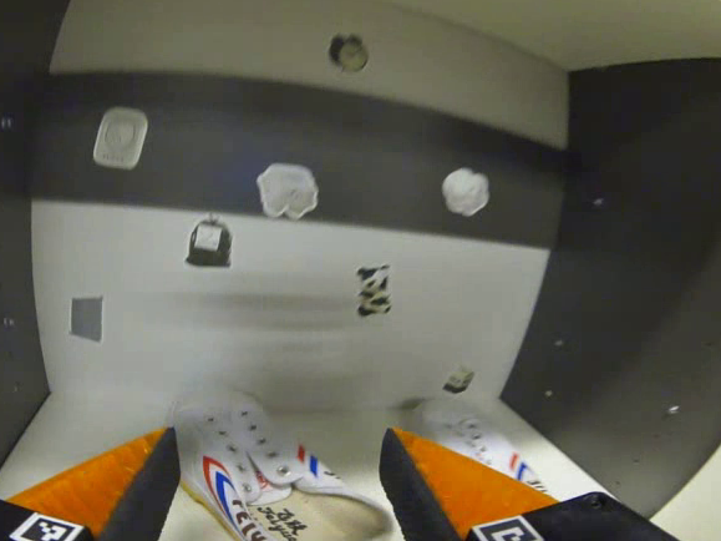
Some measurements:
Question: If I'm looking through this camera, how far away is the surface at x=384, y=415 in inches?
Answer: 14.8 inches

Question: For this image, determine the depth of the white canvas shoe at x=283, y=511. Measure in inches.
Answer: 7.6 inches

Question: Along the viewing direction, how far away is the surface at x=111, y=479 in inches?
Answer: 3.5 inches

